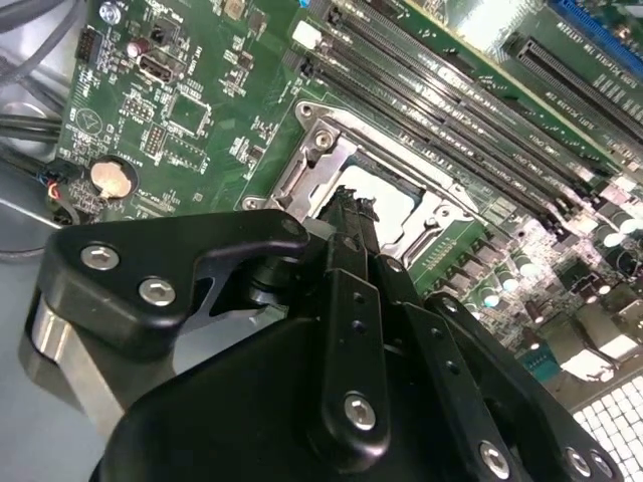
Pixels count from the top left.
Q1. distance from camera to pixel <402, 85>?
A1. ~16.6 centimetres

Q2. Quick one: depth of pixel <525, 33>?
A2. ~15.4 centimetres

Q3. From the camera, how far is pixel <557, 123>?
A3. ~16.7 centimetres

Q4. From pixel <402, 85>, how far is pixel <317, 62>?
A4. ~3.6 centimetres

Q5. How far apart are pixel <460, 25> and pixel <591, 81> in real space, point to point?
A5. ~6.0 centimetres

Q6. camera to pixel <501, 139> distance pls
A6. ~17.5 centimetres

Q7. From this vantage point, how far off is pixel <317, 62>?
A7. ~16.0 centimetres

